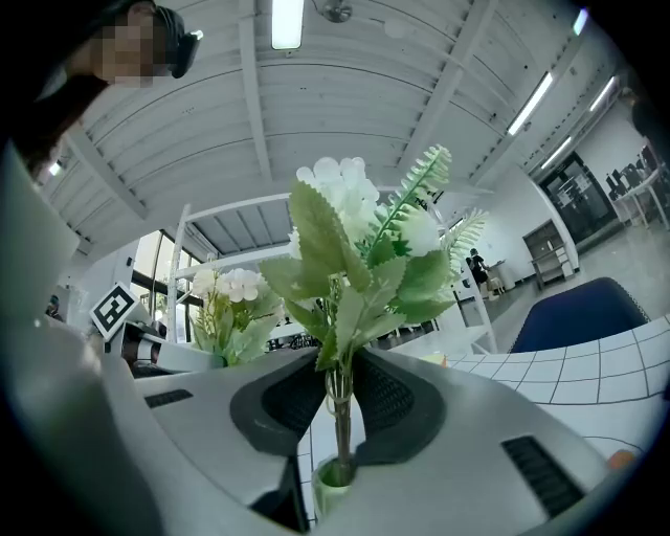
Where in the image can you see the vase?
(334,478)

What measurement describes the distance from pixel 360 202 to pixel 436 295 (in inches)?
3.29

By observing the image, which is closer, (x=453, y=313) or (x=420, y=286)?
(x=420, y=286)

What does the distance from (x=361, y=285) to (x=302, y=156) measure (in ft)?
7.181

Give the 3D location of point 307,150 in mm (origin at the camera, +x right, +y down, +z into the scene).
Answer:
(-364, -1444, 1639)

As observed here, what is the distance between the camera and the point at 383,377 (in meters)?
0.066

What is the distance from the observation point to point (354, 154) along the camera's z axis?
184.0cm

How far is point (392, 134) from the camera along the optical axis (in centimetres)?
163.3

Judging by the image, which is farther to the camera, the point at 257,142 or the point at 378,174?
the point at 378,174

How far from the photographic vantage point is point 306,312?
90 mm

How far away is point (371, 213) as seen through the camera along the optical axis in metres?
0.108

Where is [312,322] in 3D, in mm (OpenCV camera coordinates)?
(-14, 31, 89)

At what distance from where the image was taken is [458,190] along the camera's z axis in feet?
8.072

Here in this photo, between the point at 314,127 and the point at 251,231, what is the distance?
134.9 centimetres

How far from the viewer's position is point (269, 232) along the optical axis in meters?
1.357

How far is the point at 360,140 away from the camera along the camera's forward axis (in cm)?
166.8

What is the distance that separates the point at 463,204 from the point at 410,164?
2.736 meters

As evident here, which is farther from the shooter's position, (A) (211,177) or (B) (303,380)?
(A) (211,177)
